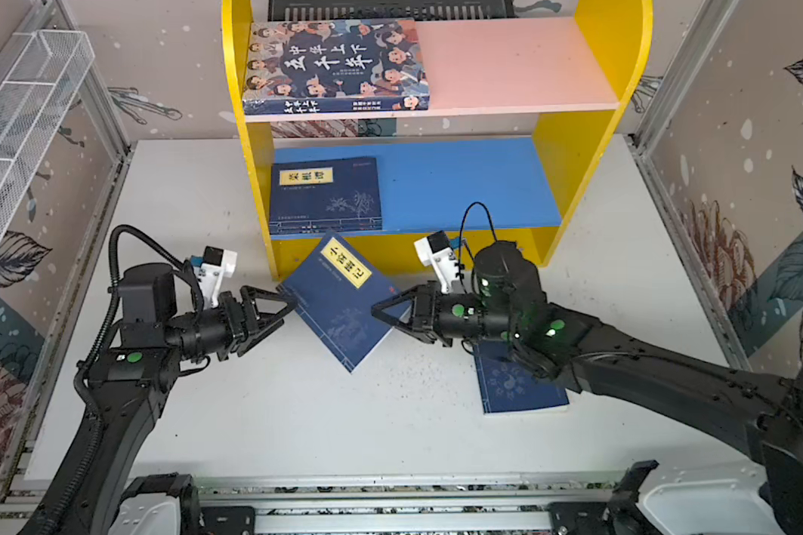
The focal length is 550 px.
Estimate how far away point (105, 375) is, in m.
0.581
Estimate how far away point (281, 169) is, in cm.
95.8
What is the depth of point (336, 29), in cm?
77.5
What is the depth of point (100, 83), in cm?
114.1
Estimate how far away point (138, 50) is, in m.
1.082
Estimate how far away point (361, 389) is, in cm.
87.9
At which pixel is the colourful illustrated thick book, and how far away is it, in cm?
(296, 66), 72.3 cm
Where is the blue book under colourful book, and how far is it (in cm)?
(316, 196), 92.8 cm
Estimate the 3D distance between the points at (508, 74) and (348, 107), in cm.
23.8
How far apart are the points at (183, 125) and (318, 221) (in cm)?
50.1
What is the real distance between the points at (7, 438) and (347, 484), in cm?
54.7
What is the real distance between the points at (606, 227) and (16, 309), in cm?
107.8
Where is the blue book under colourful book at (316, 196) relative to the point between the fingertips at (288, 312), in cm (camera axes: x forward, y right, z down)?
15.6, 2.9, -16.1
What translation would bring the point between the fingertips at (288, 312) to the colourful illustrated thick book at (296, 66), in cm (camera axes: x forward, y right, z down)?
-5.0, 1.6, -33.5
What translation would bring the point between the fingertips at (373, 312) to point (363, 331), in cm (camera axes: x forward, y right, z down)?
-0.8, -1.4, 2.4
